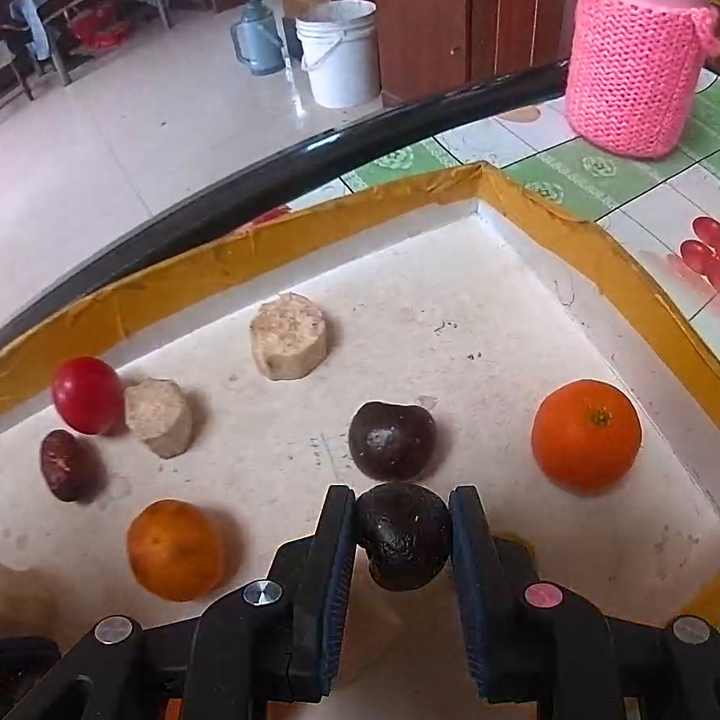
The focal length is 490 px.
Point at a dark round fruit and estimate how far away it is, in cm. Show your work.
Pixel: (392, 440)
Edge pixels: (348, 438), (436, 447)
Size in the image = sqrt((436 - 348)**2 + (447 - 438)**2) = 88 px
True size ~ 2.7 cm
Distance from the camera = focal length * true size / size in the image = 490 * 2.7 / 88 = 15.0 cm
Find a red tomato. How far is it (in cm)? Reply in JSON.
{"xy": [86, 395], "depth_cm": 15.1}
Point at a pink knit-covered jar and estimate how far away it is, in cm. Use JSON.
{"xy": [639, 47], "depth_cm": 18.5}
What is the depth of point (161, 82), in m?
1.997
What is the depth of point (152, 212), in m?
1.411
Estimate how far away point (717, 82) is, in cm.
30.5
